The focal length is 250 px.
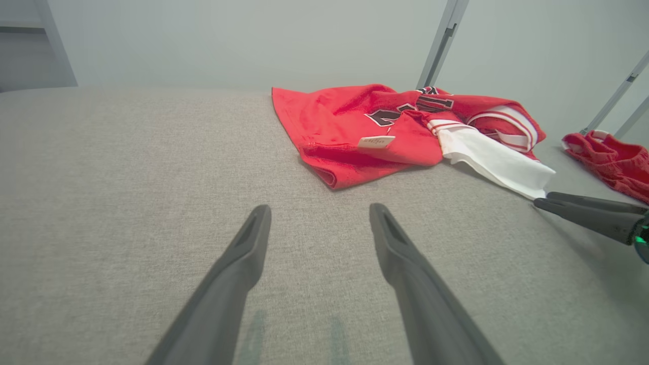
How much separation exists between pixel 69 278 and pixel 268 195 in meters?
0.130

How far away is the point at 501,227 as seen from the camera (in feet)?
0.755

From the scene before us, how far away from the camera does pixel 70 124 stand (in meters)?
0.250

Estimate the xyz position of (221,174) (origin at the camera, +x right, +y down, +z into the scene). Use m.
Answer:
(-0.087, -0.003, 0.219)

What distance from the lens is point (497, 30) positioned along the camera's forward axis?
28.79 inches

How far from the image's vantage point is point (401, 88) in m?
0.795

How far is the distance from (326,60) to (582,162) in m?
0.590

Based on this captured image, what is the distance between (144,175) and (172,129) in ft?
0.260

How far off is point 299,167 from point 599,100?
1359 millimetres

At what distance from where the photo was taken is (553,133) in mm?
1010

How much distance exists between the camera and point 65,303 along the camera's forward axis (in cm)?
12.9

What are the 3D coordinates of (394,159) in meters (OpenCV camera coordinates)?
(0.070, -0.017, 0.247)

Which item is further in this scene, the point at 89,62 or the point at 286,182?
the point at 89,62

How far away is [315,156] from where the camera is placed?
0.243 meters

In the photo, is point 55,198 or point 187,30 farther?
point 187,30

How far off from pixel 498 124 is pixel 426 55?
1.716ft

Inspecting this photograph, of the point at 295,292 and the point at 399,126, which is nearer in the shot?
the point at 295,292

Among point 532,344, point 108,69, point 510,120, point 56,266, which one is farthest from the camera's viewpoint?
point 108,69

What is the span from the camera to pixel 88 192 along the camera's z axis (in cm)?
18.4

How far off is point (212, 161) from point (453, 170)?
0.254m

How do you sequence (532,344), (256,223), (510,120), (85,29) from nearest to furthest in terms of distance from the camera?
(256,223)
(532,344)
(510,120)
(85,29)

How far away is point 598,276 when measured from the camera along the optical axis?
214mm

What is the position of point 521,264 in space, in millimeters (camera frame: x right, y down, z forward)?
(165, 72, 204)
